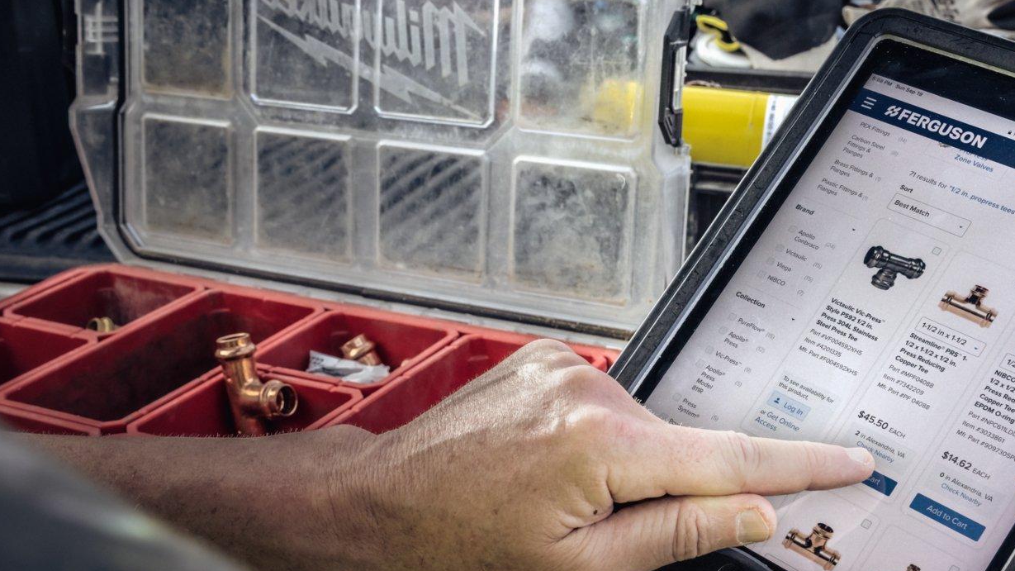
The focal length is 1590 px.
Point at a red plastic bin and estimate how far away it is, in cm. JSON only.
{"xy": [153, 357], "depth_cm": 80.7}
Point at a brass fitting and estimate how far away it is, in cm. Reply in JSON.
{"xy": [250, 387], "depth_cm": 73.9}
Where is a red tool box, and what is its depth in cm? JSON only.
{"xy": [185, 388], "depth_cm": 75.1}
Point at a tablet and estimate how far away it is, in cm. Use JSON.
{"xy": [942, 340], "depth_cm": 57.9}
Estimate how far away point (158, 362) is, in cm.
81.0
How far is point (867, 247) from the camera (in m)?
0.600
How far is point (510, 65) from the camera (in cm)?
78.7
